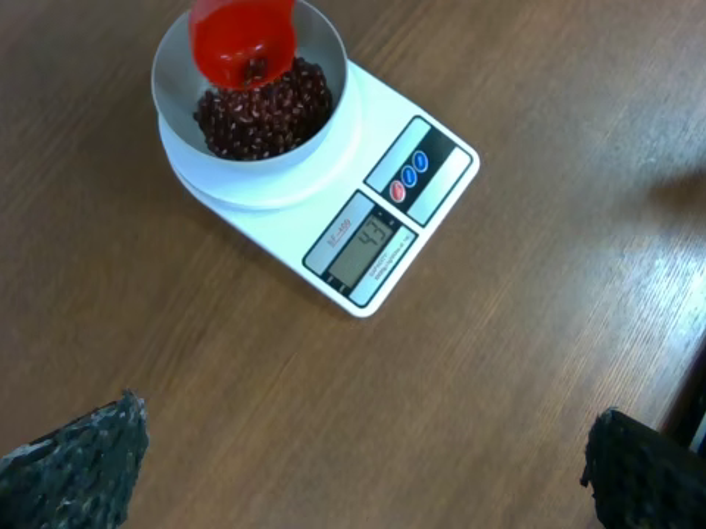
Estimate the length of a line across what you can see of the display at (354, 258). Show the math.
True size ≈ 5.3 cm
Edges: (338, 280), (383, 222)
Size in the image = sqrt((383 - 338)^2 + (280 - 222)^2) = 73 px
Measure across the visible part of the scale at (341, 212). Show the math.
True size ≈ 15.3 cm
Edges: (250, 237), (372, 75)
Size in the image = sqrt((372 - 250)^2 + (237 - 75)^2) = 203 px
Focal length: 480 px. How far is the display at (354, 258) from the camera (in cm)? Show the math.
Distance = focal length * true size / size in the image = 480 * 5.3 / 73 = 34.8 cm
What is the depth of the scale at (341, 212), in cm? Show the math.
Distance = focal length * true size / size in the image = 480 * 15.3 / 203 = 36.2 cm
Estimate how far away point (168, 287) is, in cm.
35.1
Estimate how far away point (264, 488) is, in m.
0.324
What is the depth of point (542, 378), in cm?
34.3
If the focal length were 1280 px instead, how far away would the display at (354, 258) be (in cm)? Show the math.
Distance = focal length * true size / size in the image = 1280 * 5.3 / 73 = 92.9 cm
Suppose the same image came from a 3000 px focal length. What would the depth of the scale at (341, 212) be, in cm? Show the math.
Distance = focal length * true size / size in the image = 3000 * 15.3 / 203 = 226.1 cm
